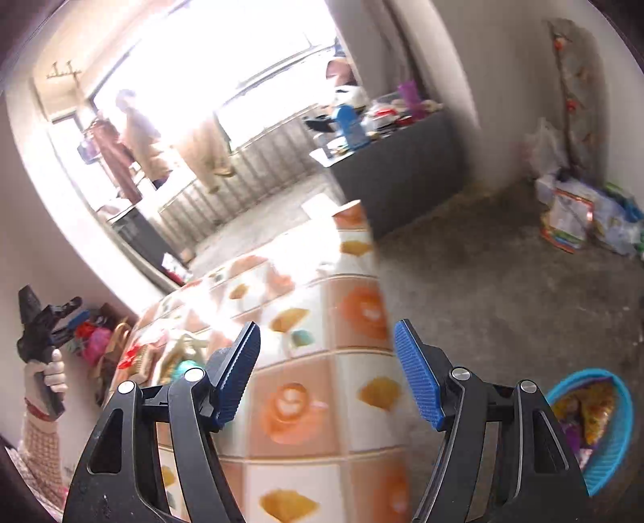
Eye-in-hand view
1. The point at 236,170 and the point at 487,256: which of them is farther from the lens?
The point at 236,170.
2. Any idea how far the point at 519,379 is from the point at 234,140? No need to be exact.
2485 mm.
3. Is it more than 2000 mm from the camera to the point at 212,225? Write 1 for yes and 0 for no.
1
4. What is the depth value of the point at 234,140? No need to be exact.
1962 mm.
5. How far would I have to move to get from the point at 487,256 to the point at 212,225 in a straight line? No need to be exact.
2541 mm.
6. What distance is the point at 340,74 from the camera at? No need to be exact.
1118 mm.
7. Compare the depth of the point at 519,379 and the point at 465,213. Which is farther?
The point at 465,213.
